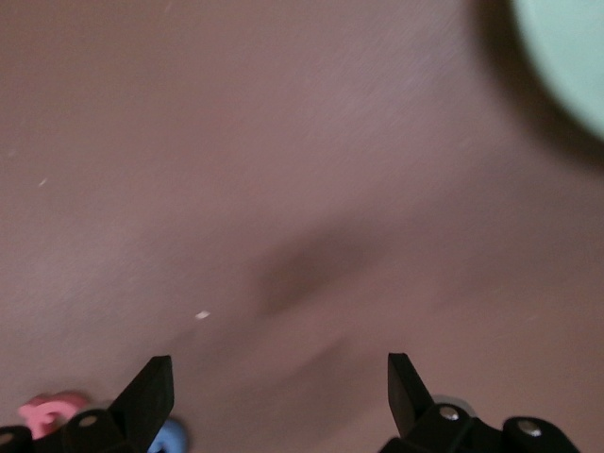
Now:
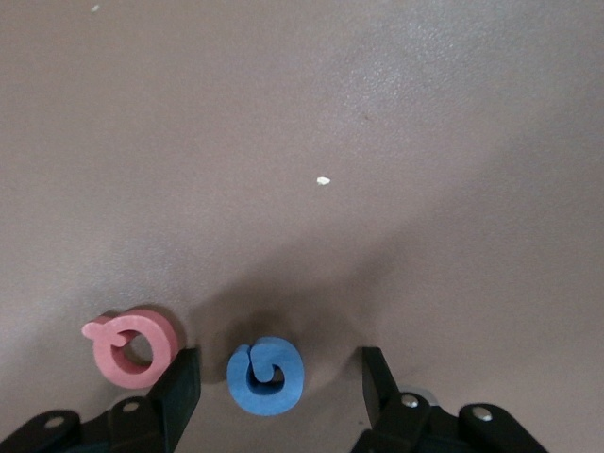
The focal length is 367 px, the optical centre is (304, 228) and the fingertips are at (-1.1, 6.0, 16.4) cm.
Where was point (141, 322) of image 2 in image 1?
[63, 407]
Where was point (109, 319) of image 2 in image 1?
[40, 403]
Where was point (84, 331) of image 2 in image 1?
[20, 411]
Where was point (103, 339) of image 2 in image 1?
[35, 417]
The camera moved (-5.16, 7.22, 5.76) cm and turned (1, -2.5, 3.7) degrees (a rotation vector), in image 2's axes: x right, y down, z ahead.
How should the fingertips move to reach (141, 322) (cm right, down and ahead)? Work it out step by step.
In image 1: (63, 407)
Lens distortion: small
With the camera's turn undone = (63, 407) rotated by (-1, 2.5, -3.7) degrees = (95, 425)
Shift in y = 425 - 322 = 103 px
Pixels from centre = 425 - 228 = 197 px
Depth = (focal length · move down - pixels from centre · move ahead) / shift = (367 · 7.22 - 197 · 5.76) / 103 = (2649.74 - 1134.72) / 103 = 1515.02 / 103 = 14.7 cm
Right of the camera = (x - centre x) · depth / focal length = (141 - 304) · 14.7 / 367 = -6.5 cm
Down from the camera = (y - centre y) · depth / focal length = (322 - 228) · 14.7 / 367 = 3.8 cm
Offset = (right, down, depth) - fingertips = (-6.5, 3.8, 14.7) - (-1.1, 6.0, 16.4) = (-5.4, -2.2, -1.7) cm
Would closing now pinch that exact spot? no
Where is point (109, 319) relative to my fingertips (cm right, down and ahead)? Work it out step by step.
In image 1: (40, 403)
Lens distortion: small
With the camera's turn undone = (40, 403) rotated by (-1, 2.5, -3.7) degrees = (73, 422)
Shift in y = 422 - 319 = 103 px
Pixels from centre = 422 - 228 = 194 px
Depth = (focal length · move down - pixels from centre · move ahead) / shift = (367 · 7.22 - 194 · 5.76) / 103 = (2649.74 - 1117.44) / 103 = 1532.3 / 103 = 14.9 cm
Right of the camera = (x - centre x) · depth / focal length = (109 - 304) · 14.9 / 367 = -7.9 cm
Down from the camera = (y - centre y) · depth / focal length = (319 - 228) · 14.9 / 367 = 3.7 cm
Offset = (right, down, depth) - fingertips = (-7.9, 3.7, 14.9) - (-1.1, 6.0, 16.4) = (-6.8, -2.3, -1.5) cm
Would closing now pinch that exact spot? no
